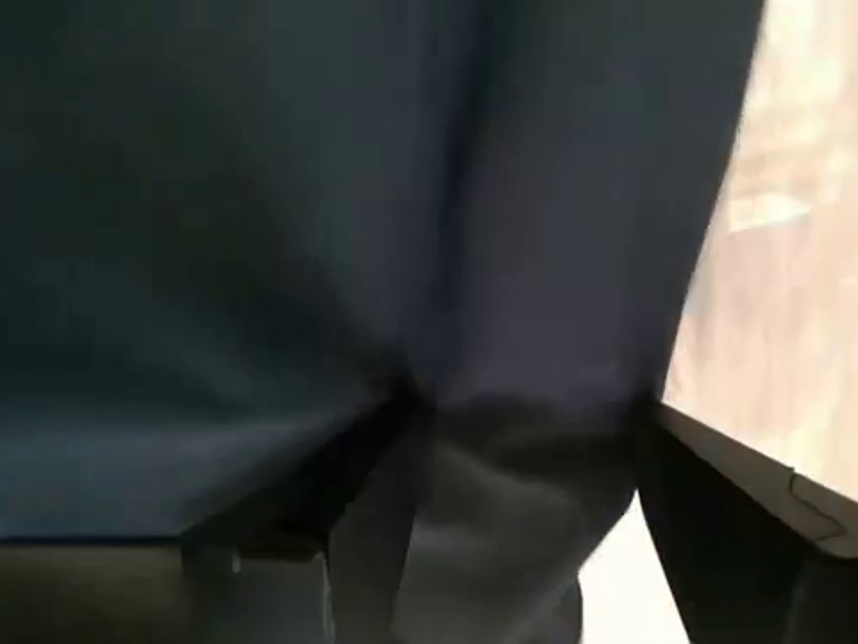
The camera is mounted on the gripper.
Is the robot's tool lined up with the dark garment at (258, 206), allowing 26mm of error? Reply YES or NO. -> NO
